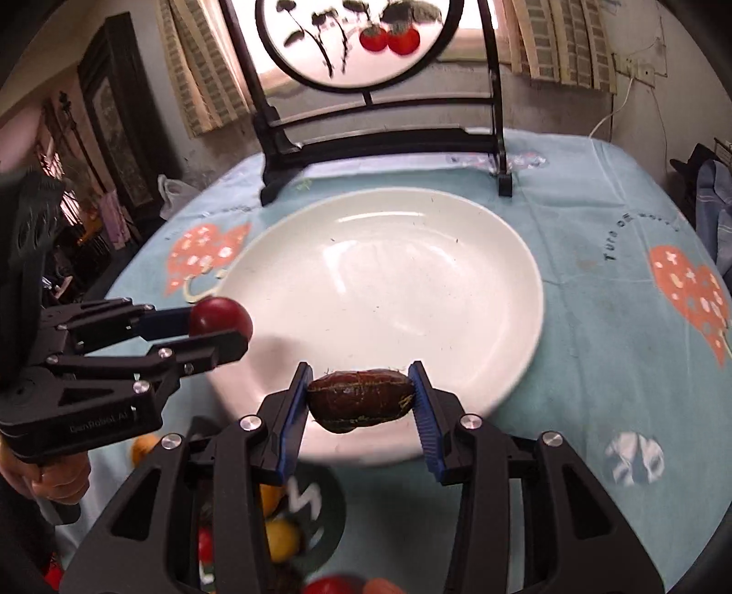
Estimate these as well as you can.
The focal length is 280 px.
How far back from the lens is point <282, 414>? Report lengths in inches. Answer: ~3.3 inches
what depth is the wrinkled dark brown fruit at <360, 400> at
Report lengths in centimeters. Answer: ~9.5 centimeters
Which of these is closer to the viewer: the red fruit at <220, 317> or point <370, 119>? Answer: the red fruit at <220, 317>
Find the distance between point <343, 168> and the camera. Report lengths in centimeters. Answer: ~41.1 centimeters
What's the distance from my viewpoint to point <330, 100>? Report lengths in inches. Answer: ~33.0 inches
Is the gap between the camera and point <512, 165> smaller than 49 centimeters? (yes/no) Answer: yes
